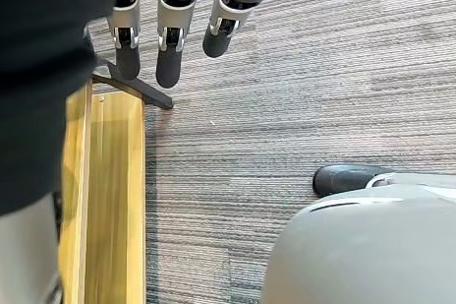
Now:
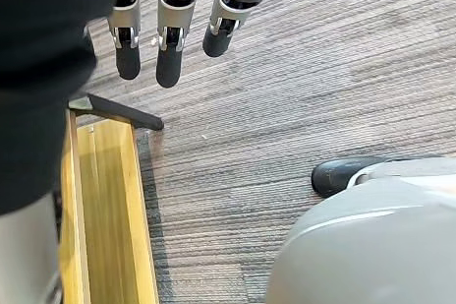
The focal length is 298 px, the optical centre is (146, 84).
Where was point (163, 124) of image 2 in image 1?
[173, 104]
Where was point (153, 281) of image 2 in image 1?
[143, 253]
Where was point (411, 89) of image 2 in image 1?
[429, 105]
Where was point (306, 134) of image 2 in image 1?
[315, 135]
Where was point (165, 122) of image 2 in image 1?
[175, 103]
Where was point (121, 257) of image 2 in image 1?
[115, 226]
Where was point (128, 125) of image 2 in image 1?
[139, 100]
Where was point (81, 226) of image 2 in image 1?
[85, 191]
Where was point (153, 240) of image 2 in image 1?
[147, 214]
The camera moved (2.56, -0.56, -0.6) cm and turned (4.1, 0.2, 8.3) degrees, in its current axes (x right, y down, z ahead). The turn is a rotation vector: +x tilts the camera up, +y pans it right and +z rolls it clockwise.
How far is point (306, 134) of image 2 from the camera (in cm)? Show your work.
In image 1: (315, 135)
Lens distortion: small
With the camera's turn undone = (315, 135) rotated by (-4.1, -0.2, -8.3) degrees = (323, 132)
Parallax in x = 323 − 306 = 17 px
Pixels from centre = 323 − 146 = 177 px
Depth = (focal length × move right − pixels from centre × move ahead) / parallax = (298 × 2.56 − 177 × (-0.6)) / 17 = (762.88 − (-106.2)) / 17 = 869.08 / 17 = 51.1 cm
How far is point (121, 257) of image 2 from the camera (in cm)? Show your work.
In image 1: (115, 226)
Lens distortion: small
With the camera's turn undone = (115, 226) rotated by (-4.1, -0.2, -8.3) degrees = (136, 256)
Parallax in x = 136 − 121 = 15 px
Pixels from centre = 136 − 146 = -10 px
Depth = (focal length × move right − pixels from centre × move ahead) / parallax = (298 × 2.56 − (-10) × (-0.6)) / 15 = (762.88 − 6) / 15 = 756.88 / 15 = 50.5 cm
